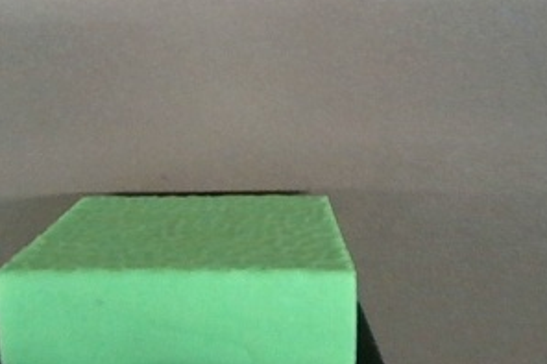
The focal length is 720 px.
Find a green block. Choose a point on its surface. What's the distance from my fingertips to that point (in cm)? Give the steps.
Where the fingertips would meet: pixel (195, 354), depth ≈ 16.4 cm
Green block: pixel (180, 339), depth ≈ 11.5 cm
Forward = object depth − fingertip depth = 11.5 − 16.4 = -4.9 cm
Right of the fingertips ≈ 0.1 cm
Down from the fingertips ≈ -2.1 cm
Distance = √(forward² + right² + down²) = √((-4.9)² + 0.1² + (-2.1)²) = 5.3 cm
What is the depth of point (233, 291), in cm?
11.5
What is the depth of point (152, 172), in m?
0.179
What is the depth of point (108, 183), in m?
0.180
